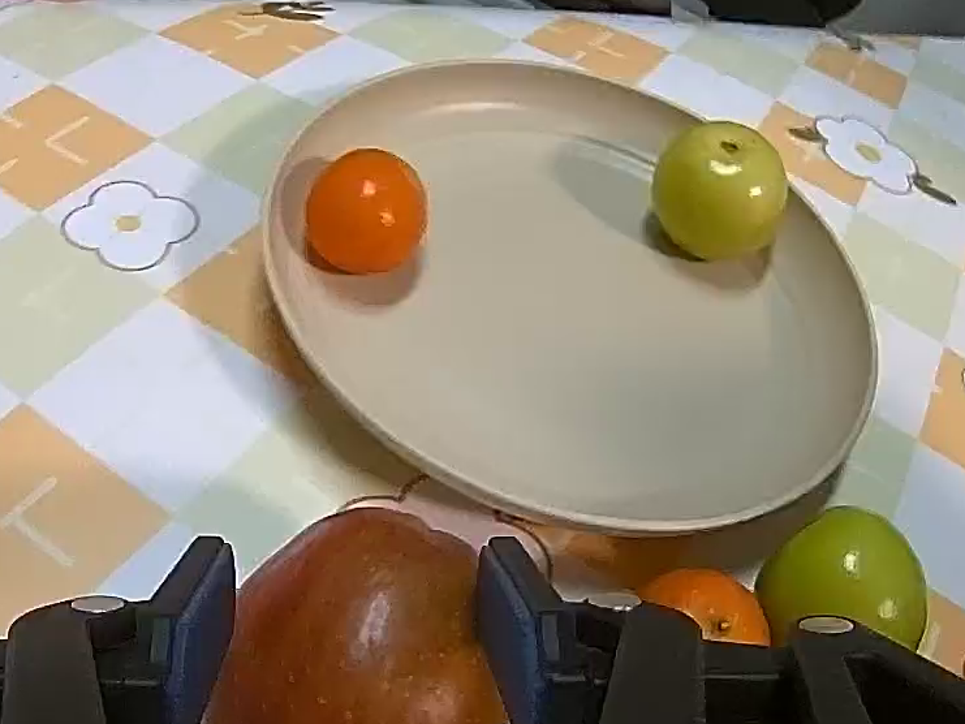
**Question:** Going by the image alone, is the orange @ column 363, row 219 on the right or the left of the green fruit @ column 848, row 565?
**Answer:** left

**Question:** is the orange @ column 363, row 219 less than 88mm across
Return a boolean.
**Answer:** true

**Question:** Does the orange @ column 363, row 219 need to move down or up in the image so that it reaches the green fruit @ column 848, row 565?
**Answer:** down

